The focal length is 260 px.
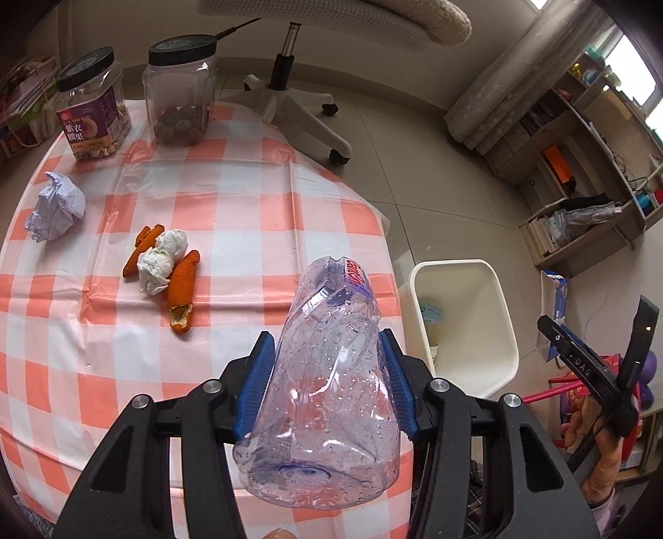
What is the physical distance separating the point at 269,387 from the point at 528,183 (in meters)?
1.93

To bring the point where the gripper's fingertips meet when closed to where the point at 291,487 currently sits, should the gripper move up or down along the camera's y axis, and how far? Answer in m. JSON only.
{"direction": "down", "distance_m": 0.031}

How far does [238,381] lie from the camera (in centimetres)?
7.9

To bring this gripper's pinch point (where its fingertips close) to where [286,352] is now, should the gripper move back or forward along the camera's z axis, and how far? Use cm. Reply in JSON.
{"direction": "back", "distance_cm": 3.0}

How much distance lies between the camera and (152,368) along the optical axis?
7.59 inches

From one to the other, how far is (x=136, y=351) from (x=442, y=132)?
1541 mm

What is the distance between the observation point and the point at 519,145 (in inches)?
38.18

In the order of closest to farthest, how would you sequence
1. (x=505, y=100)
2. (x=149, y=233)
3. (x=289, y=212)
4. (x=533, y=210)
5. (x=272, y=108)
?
(x=149, y=233), (x=289, y=212), (x=272, y=108), (x=505, y=100), (x=533, y=210)

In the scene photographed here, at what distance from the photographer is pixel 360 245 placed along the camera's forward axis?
1.057 feet

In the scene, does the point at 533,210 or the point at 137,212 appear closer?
the point at 137,212

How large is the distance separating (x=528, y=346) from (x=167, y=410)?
3.674ft

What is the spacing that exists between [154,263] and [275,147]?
241mm

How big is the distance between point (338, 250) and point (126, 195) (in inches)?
11.38

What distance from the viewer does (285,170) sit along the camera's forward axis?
1.072ft

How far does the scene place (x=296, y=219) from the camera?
0.995 feet

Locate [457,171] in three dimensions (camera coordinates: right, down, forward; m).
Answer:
(0.618, -0.485, 1.018)

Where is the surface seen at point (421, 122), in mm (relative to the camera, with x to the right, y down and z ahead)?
(507, -810, 1115)

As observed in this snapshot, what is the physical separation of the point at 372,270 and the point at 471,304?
0.895 feet

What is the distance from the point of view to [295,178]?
325mm

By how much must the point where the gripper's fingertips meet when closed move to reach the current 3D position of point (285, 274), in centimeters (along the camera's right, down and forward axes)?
(-4.4, -3.5, 14.4)

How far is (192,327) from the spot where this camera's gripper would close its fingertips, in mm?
161

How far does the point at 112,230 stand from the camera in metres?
0.22

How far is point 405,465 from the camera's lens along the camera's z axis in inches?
9.00

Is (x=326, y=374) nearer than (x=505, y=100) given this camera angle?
Yes

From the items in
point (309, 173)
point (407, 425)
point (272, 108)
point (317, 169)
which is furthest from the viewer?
point (272, 108)

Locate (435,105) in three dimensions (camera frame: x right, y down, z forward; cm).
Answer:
(61.5, -95.3, 111.2)

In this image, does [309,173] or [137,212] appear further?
[309,173]
